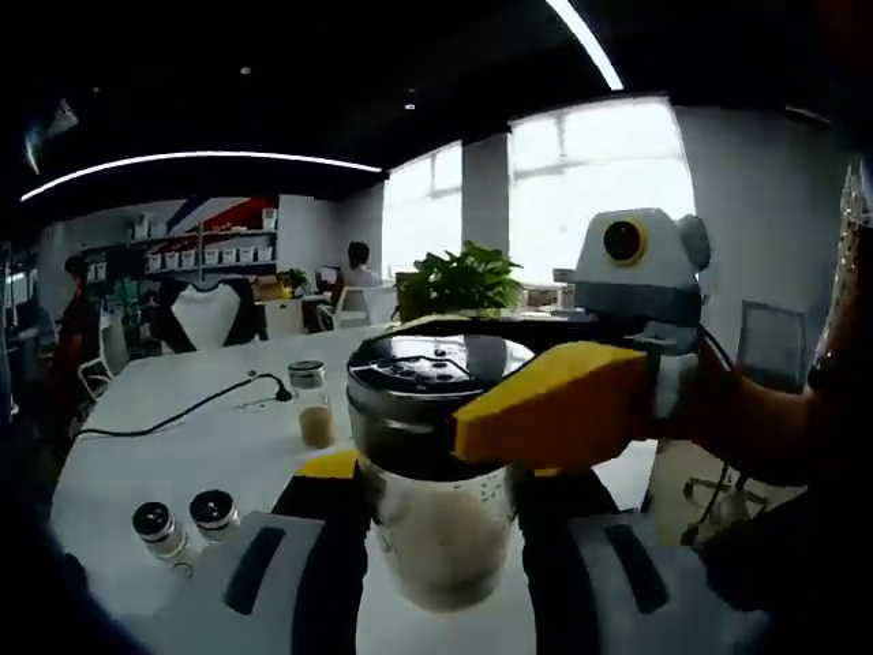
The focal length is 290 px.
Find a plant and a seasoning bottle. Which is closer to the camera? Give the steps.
Plant: at (468, 280), depth ~ 93.9 cm
Seasoning bottle: at (307, 375), depth ~ 35.6 cm
Compare the depths: 35.6 < 93.9
Closer: seasoning bottle
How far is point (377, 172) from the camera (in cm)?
411.9
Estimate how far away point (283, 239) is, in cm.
434.9
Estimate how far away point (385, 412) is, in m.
0.07
